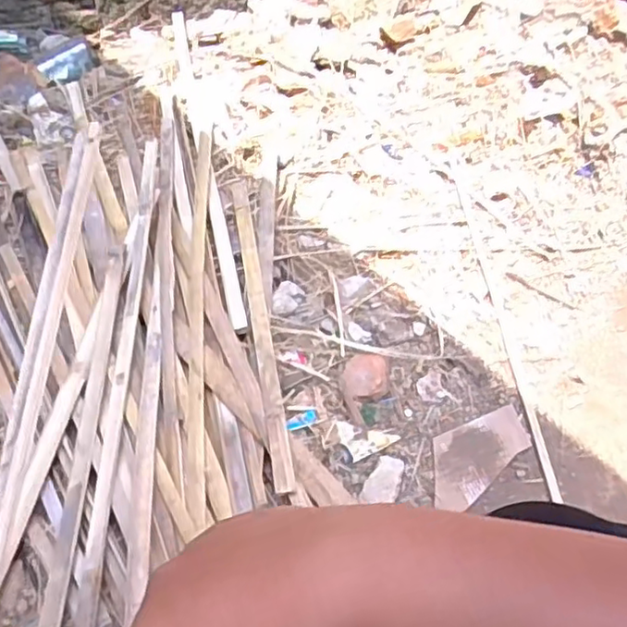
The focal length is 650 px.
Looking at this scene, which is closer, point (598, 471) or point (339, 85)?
point (598, 471)

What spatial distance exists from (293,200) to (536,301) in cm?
42.1

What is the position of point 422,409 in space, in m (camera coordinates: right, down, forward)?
(0.147, 0.129, 0.884)

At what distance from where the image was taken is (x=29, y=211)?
1055mm

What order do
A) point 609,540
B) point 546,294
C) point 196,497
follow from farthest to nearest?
point 546,294
point 196,497
point 609,540

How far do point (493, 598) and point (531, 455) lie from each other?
63.1 cm

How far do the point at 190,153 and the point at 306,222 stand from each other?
9.85 inches

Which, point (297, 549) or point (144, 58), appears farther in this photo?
point (144, 58)

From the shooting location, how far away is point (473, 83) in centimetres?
125.4

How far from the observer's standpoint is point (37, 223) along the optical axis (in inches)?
40.72

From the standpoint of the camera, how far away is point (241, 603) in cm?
25.6

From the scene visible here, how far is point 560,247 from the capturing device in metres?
1.055

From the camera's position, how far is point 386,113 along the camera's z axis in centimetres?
121.2

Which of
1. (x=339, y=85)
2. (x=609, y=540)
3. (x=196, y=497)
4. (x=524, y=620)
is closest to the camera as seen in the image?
(x=524, y=620)

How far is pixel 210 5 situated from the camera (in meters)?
1.444

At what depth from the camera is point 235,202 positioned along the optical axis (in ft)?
3.517

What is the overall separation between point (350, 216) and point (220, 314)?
0.941ft

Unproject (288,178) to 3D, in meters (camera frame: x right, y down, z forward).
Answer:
(-0.043, -0.230, 1.111)

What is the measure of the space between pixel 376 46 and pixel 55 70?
65.4 cm

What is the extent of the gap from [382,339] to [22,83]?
90.2cm

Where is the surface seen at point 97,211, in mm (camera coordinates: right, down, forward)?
(-337, -160, 1021)

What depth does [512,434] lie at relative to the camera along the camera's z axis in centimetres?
84.7

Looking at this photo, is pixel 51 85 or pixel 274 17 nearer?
pixel 51 85
